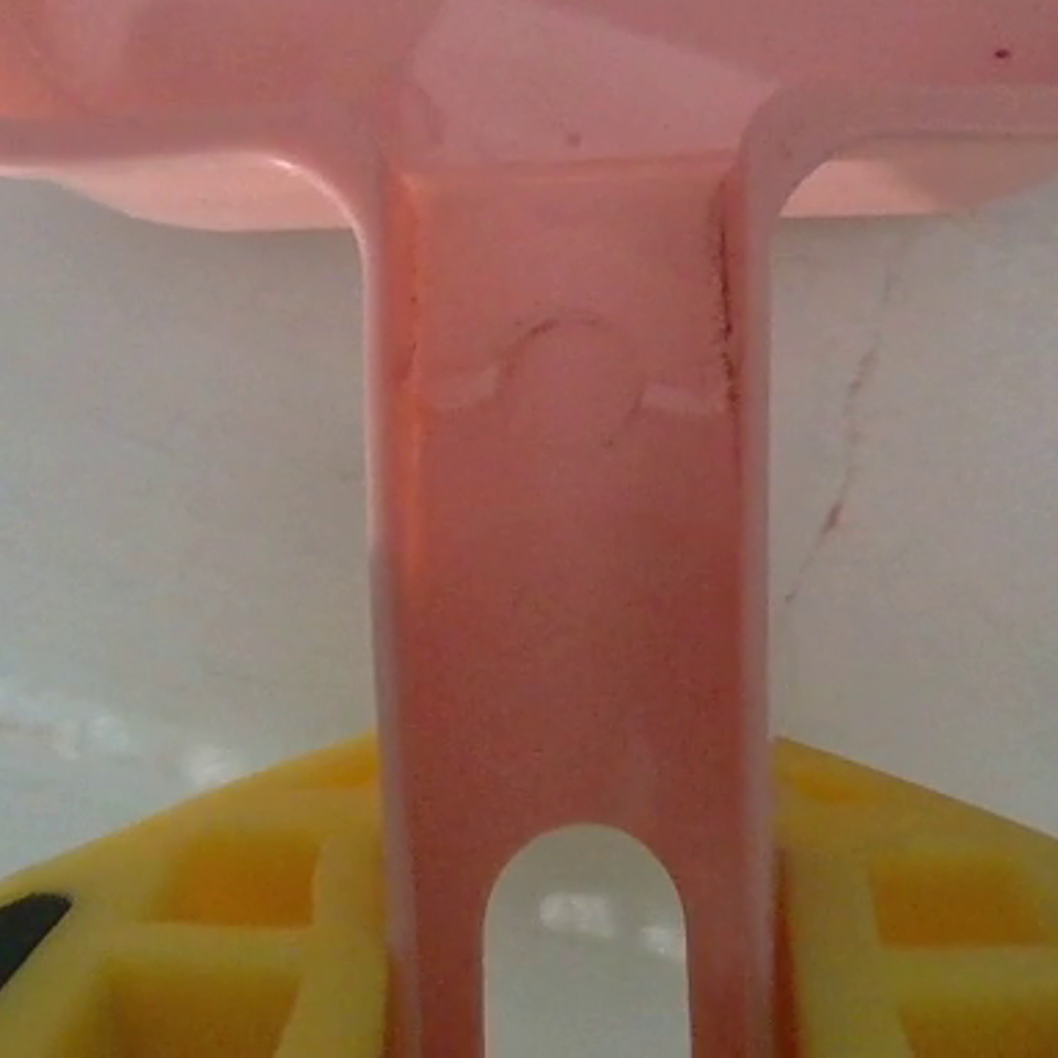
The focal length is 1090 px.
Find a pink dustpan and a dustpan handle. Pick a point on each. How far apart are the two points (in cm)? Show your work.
Pink dustpan: pixel (566, 4), depth ≈ 10.9 cm
Dustpan handle: pixel (566, 315), depth ≈ 6.9 cm
Difference in the image plane ≈ 3.4 cm
Depth difference = 10.9 − 6.9 = 4.0 cm
Straight-line distance = √(difference in the image plane² + depth difference²) = √(3.4² + 4.0²) = 5.2 cm
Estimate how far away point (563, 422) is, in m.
0.069
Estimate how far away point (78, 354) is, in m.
0.111
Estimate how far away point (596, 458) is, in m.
0.068
